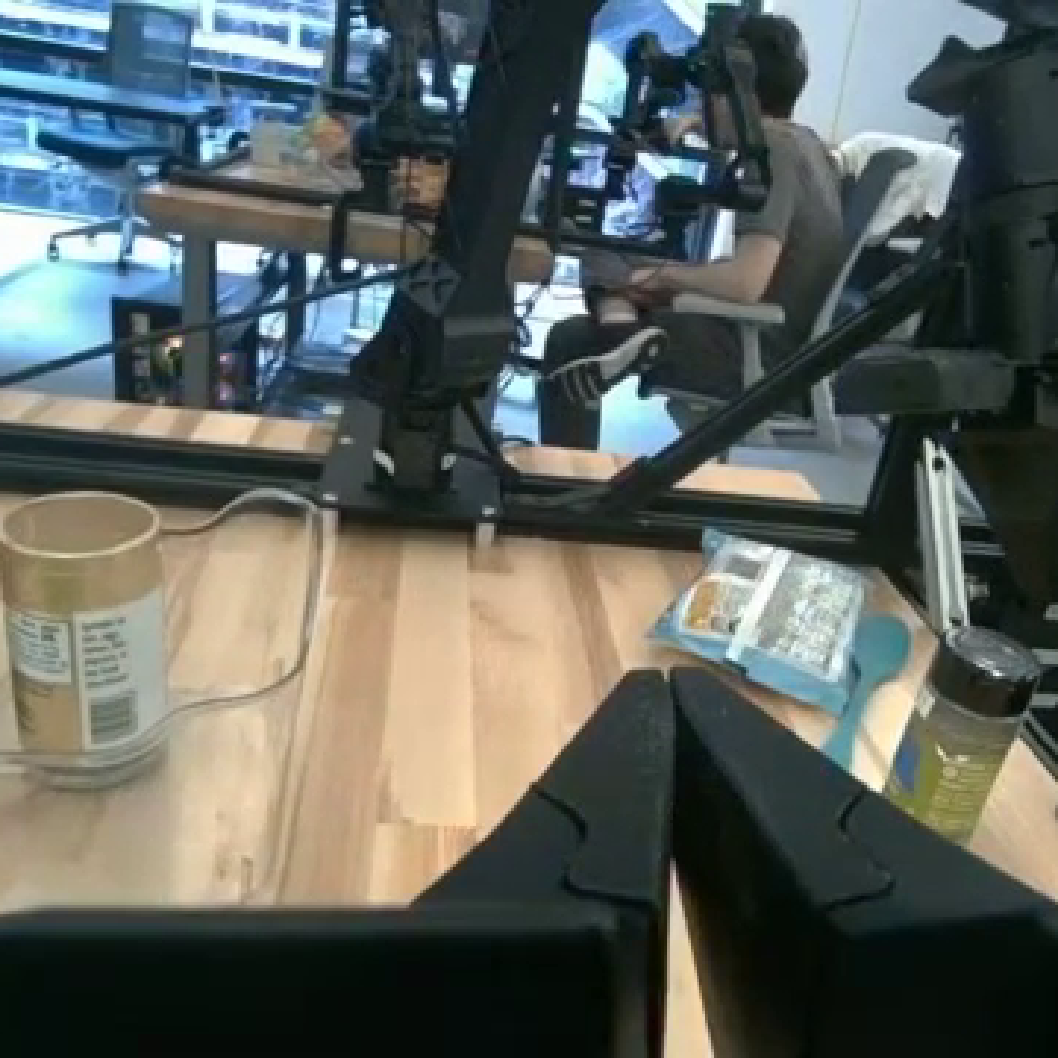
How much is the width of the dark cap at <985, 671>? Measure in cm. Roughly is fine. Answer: 4
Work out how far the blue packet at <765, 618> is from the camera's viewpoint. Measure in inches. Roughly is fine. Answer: 22
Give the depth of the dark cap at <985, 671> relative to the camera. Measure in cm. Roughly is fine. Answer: 41
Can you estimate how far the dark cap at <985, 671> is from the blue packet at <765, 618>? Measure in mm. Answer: 164
